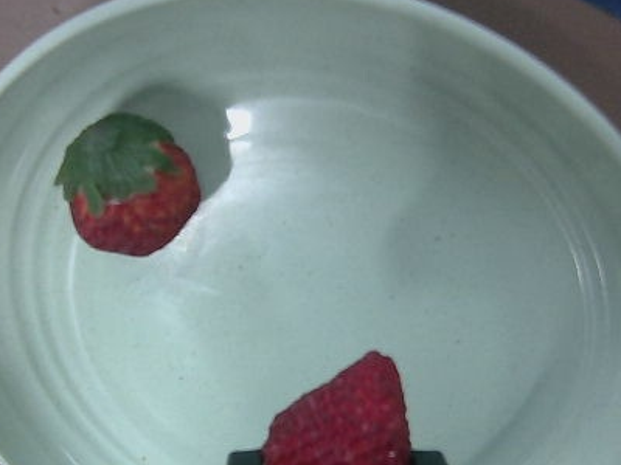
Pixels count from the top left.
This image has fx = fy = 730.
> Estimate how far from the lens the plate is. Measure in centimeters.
17.1 centimeters.
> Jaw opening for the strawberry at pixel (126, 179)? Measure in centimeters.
3.1 centimeters.
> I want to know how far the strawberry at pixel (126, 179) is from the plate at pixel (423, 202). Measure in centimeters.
6.8 centimeters.
